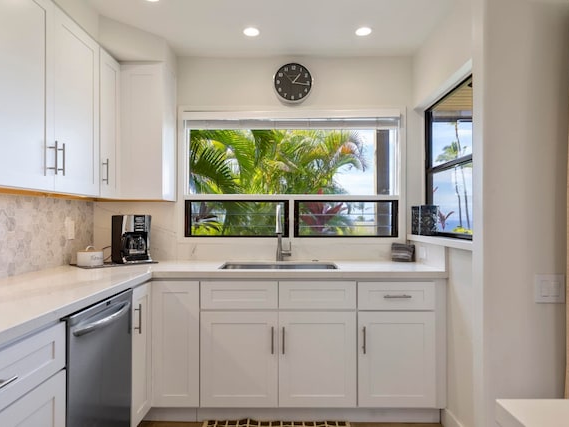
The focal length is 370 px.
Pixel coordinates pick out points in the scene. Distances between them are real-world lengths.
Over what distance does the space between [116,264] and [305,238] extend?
4.44ft

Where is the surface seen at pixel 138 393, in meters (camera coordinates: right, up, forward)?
(-0.80, -0.99, 2.04)

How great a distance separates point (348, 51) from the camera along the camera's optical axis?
2.76 metres

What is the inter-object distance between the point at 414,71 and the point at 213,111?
5.06 ft

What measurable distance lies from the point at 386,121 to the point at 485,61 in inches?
59.3

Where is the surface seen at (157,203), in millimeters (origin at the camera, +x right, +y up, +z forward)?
(-968, 76, 2825)

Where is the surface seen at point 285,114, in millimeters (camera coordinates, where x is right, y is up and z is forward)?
(6, 751, 2829)

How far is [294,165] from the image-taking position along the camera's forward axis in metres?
2.98

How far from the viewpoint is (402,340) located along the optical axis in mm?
2247

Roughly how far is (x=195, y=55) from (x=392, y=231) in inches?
79.6

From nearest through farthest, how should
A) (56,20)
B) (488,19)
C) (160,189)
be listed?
(488,19) < (56,20) < (160,189)

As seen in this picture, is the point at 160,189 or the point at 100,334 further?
the point at 160,189

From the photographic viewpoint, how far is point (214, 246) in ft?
9.32

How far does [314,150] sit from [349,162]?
0.96 feet

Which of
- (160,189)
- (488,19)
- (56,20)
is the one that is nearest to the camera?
(488,19)

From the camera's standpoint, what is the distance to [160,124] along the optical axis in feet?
8.33

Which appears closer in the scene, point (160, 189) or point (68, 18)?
point (68, 18)

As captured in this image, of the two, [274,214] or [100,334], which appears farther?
[274,214]

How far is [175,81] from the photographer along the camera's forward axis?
9.21ft

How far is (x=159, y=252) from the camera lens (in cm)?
283

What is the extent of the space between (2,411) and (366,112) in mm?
2648

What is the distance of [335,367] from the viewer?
2.24m

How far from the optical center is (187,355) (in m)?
2.22
